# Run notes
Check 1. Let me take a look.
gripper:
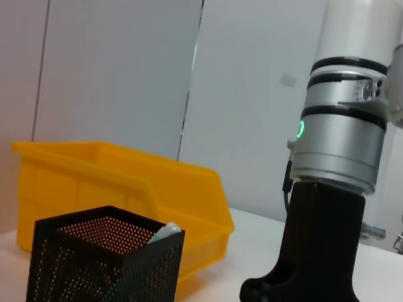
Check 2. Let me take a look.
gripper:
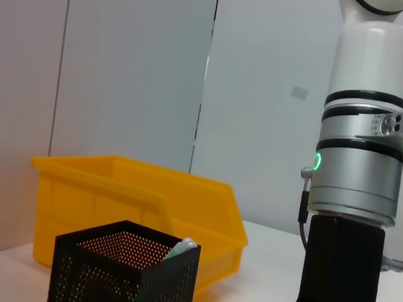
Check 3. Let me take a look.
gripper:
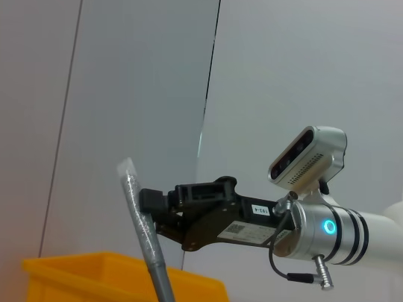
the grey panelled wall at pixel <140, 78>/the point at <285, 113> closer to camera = the grey panelled wall at pixel <140, 78>
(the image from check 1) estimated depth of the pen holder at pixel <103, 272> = 10.7 inches
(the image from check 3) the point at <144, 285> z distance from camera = 23.0 inches
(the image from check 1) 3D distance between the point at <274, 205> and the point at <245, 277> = 13.8 inches
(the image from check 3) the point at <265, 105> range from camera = 36.5 inches
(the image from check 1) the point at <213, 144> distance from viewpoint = 36.5 inches
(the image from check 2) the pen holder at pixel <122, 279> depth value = 10.9 inches
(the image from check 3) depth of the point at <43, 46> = 22.1 inches
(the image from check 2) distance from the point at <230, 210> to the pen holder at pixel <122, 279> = 10.6 inches
